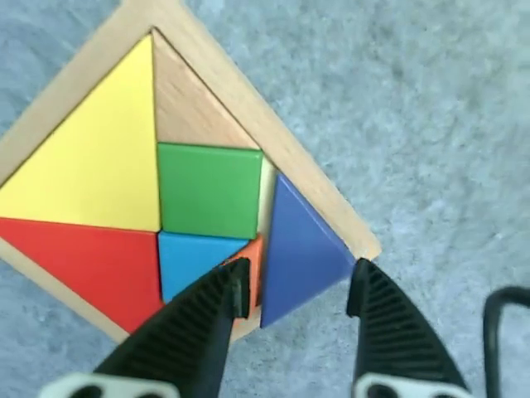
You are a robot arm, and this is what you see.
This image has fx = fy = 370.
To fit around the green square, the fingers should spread 0.035 m.
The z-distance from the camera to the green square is 0.131 m.
